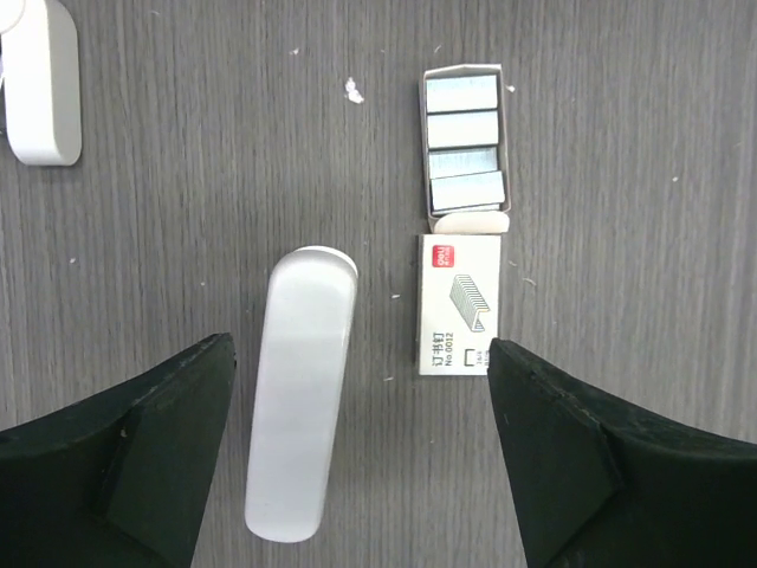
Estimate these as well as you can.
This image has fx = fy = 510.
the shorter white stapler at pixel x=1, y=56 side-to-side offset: left 12 centimeters
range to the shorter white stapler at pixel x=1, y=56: 18 centimeters
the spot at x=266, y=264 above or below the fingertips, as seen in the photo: above
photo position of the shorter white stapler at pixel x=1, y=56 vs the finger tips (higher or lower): higher
